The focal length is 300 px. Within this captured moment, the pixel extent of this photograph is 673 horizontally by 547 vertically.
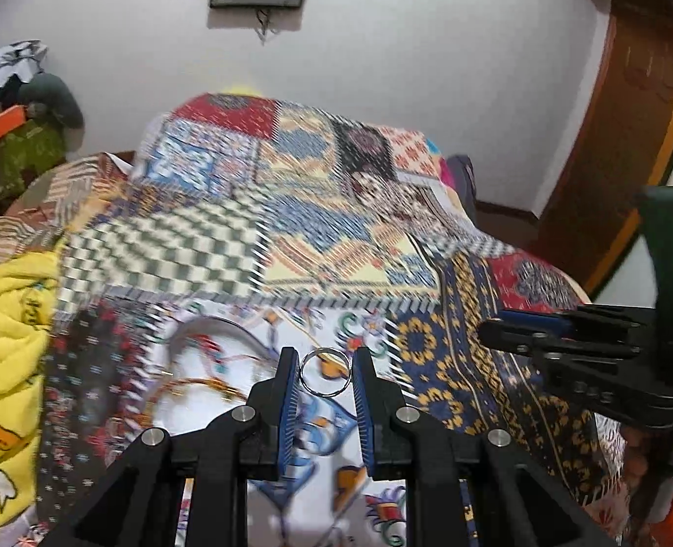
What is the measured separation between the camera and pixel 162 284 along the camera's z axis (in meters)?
0.23

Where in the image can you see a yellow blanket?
[3, 338]

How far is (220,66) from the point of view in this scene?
41.14 inches

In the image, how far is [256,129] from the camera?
60.0cm

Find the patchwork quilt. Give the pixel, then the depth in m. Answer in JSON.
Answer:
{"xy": [238, 221], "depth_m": 0.285}

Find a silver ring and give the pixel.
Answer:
[325,373]

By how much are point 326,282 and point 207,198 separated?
0.32m

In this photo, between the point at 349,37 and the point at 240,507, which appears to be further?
the point at 349,37

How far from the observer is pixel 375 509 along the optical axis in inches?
5.66

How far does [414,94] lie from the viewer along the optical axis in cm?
129.0

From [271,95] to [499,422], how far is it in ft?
4.75

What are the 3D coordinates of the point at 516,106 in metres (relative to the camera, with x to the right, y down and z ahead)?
(1.066, -0.992, 1.345)

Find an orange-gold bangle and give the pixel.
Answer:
(199, 390)

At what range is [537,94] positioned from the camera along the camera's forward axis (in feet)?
4.21

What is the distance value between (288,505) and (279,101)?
2.665 ft

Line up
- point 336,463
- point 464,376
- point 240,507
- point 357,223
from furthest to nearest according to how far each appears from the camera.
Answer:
point 357,223
point 464,376
point 336,463
point 240,507

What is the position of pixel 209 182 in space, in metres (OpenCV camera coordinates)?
(-0.225, -0.163, 0.487)

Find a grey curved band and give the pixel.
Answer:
[214,331]

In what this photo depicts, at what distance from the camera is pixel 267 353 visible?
183 mm

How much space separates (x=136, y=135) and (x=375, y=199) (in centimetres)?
133.6

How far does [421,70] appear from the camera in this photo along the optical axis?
1196mm

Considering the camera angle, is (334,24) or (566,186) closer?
(334,24)
